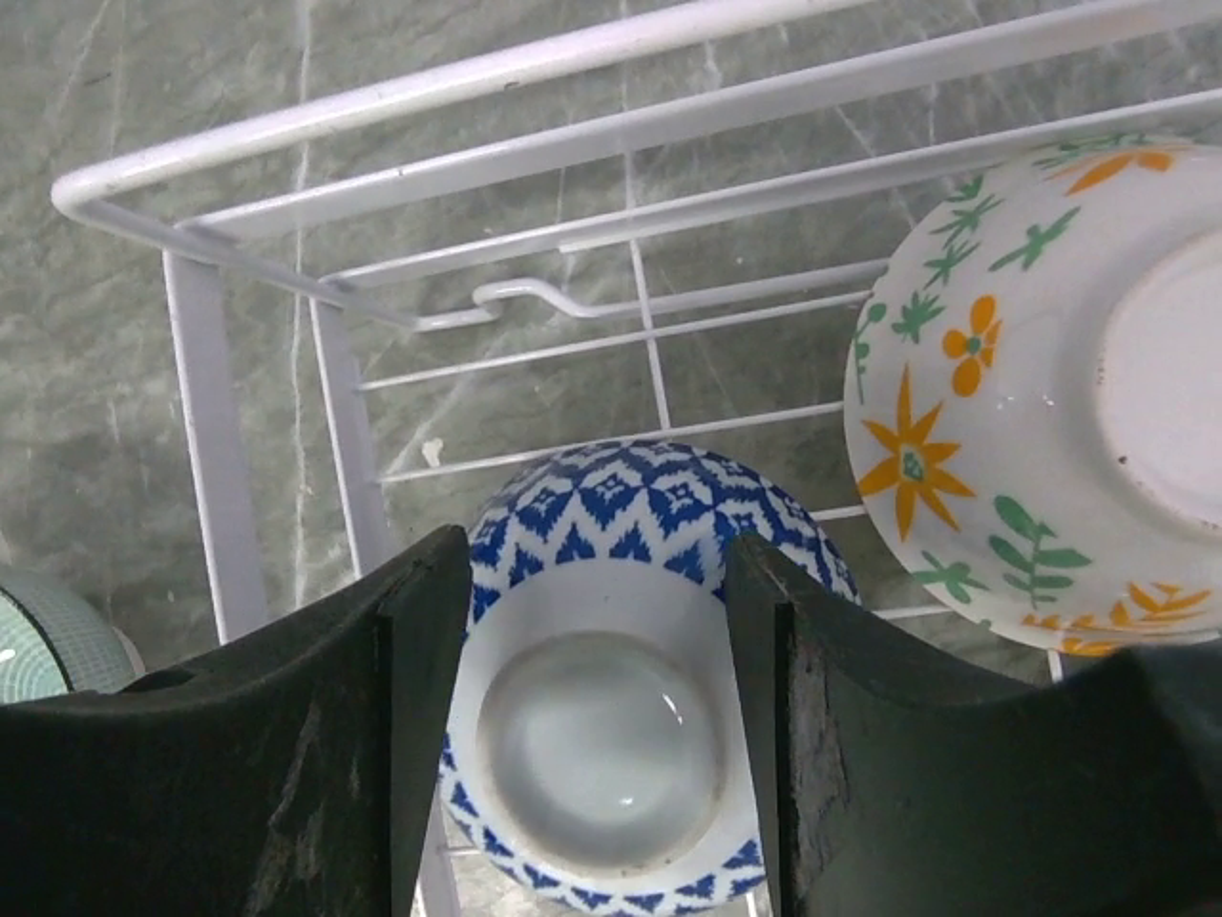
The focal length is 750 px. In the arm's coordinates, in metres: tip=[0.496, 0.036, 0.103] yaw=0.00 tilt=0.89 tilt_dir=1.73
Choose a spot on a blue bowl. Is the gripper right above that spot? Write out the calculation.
Blue bowl: pixel (640, 505)
Going straight down, the gripper lands at: (613, 535)
Offset right in the image ~ 0.004 m
Offset up in the image ~ 0.006 m
Image right, in the arm's axes = (cos(yaw), sin(yaw)) = (cos(0.00), sin(0.00)) = (1.000, 0.000)
Image up, in the arm's axes = (-sin(yaw), cos(yaw)) = (0.000, 1.000)
Move = offset right * image right + offset up * image up = 0.004 * (1.000, 0.000) + 0.006 * (0.000, 1.000) = (0.004, 0.006) m
Goal = tip + move = (0.496, 0.036) + (0.004, 0.006) = (0.500, 0.042) m
Length of the move = sqrt(0.004**2 + 0.006**2) = 0.007 m
Lined up (within 0.02 m)? 0.007 < 0.02, so yes
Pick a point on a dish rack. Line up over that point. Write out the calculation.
Dish rack: pixel (207, 423)
Going straight down, the gripper lands at: (613, 535)
Offset right in the image ~ -0.080 m
Offset up in the image ~ 0.022 m
Image right, in the arm's axes = (cos(yaw), sin(yaw)) = (cos(0.00), sin(0.00)) = (1.000, 0.000)
Image up, in the arm's axes = (-sin(yaw), cos(yaw)) = (0.000, 1.000)
Move = offset right * image right + offset up * image up = -0.080 * (1.000, 0.000) + 0.022 * (0.000, 1.000) = (-0.080, 0.022) m
Goal = tip + move = (0.496, 0.036) + (-0.080, 0.022) = (0.416, 0.058) m
Length of the move = sqrt((-0.080)**2 + 0.022**2) = 0.083 m
Lined up to begin with (within 0.02 m)? 0.083 >= 0.02, so no
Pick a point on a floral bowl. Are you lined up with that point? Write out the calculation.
Floral bowl: pixel (993, 344)
Going straight down, the gripper lands at: (613, 535)
Offset right in the image ~ 0.072 m
Offset up in the image ~ 0.038 m
Image right, in the arm's axes = (cos(yaw), sin(yaw)) = (cos(0.00), sin(0.00)) = (1.000, 0.000)
Image up, in the arm's axes = (-sin(yaw), cos(yaw)) = (0.000, 1.000)
Move = offset right * image right + offset up * image up = 0.072 * (1.000, 0.000) + 0.038 * (0.000, 1.000) = (0.072, 0.038) m
Goal = tip + move = (0.496, 0.036) + (0.072, 0.038) = (0.568, 0.074) m
Length of the move = sqrt(0.072**2 + 0.038**2) = 0.081 m
Lined up (within 0.02 m)? 0.081 >= 0.02, so no
